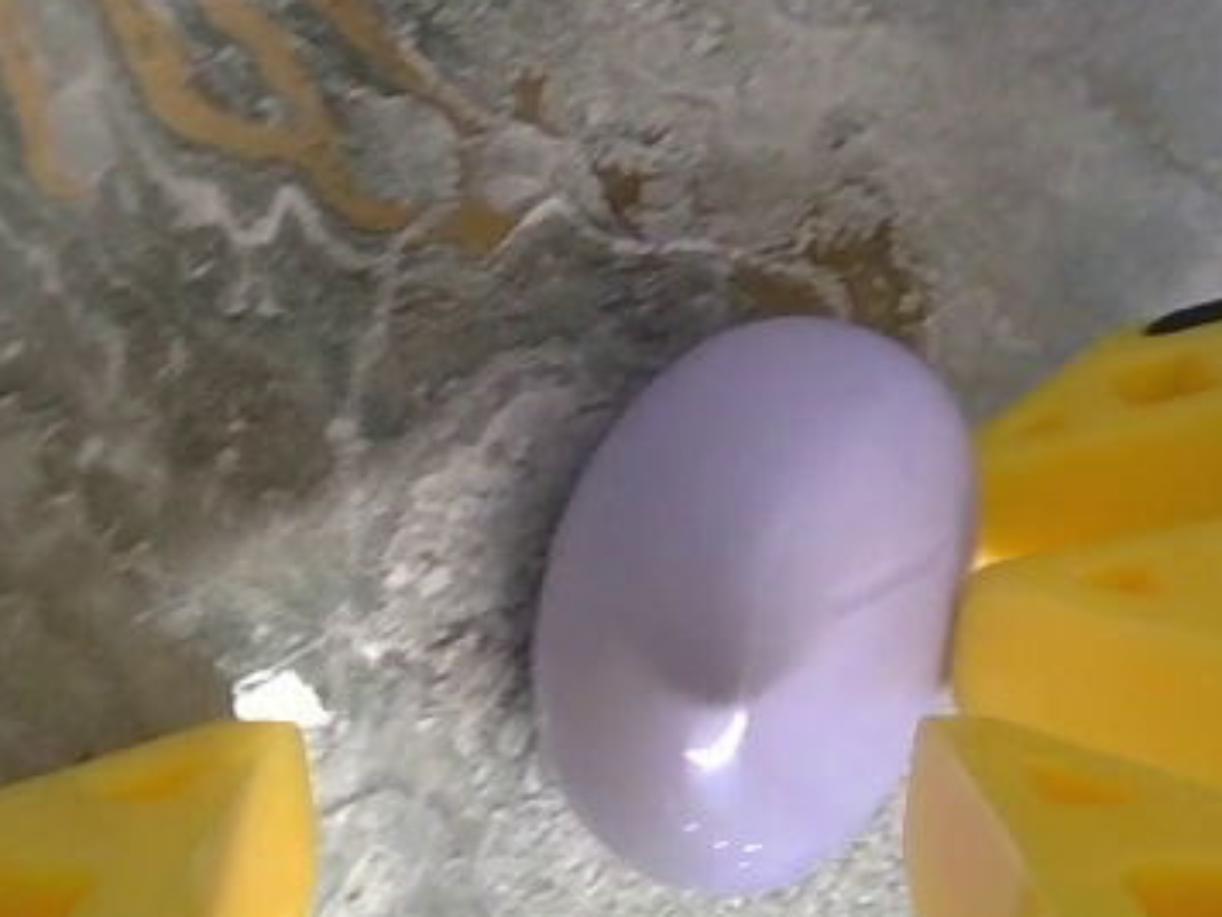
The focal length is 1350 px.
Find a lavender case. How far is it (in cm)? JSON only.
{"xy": [746, 599], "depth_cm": 10.1}
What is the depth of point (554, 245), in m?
0.11
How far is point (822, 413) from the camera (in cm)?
10.8
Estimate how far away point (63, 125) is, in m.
0.08
